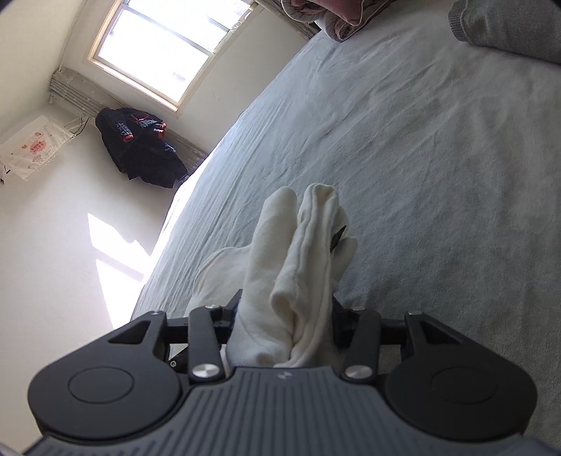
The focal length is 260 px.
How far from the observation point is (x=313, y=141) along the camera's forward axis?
420 millimetres

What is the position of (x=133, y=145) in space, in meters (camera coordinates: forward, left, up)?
(2.087, 1.423, 0.834)

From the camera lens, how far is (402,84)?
0.934ft

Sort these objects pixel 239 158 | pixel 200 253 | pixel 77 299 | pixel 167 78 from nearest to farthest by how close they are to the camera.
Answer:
pixel 200 253 → pixel 239 158 → pixel 77 299 → pixel 167 78

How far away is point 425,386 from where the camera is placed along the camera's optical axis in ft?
0.151

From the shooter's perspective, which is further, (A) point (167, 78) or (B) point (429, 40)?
(A) point (167, 78)

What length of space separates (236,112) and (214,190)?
1.818 m

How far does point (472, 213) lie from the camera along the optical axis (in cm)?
14.8

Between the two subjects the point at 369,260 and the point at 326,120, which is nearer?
the point at 369,260

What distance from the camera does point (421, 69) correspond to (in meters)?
0.261

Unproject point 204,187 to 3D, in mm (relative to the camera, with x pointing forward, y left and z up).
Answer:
(1064, 332, 191)

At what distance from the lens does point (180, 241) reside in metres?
0.959

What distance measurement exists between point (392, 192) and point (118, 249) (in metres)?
2.207

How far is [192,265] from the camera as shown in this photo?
0.633m

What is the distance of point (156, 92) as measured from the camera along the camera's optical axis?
222.3 cm

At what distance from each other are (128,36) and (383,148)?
292.9 cm

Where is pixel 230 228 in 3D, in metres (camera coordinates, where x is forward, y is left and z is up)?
(0.529, 0.107, 0.008)

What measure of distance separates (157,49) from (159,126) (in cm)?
84.6

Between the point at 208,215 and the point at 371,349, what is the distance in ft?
2.416

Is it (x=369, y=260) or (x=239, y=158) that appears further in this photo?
(x=239, y=158)

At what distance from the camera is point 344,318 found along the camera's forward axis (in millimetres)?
93

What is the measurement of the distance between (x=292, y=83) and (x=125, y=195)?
2051 mm

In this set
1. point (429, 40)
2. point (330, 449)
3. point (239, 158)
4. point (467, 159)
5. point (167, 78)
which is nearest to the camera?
point (330, 449)
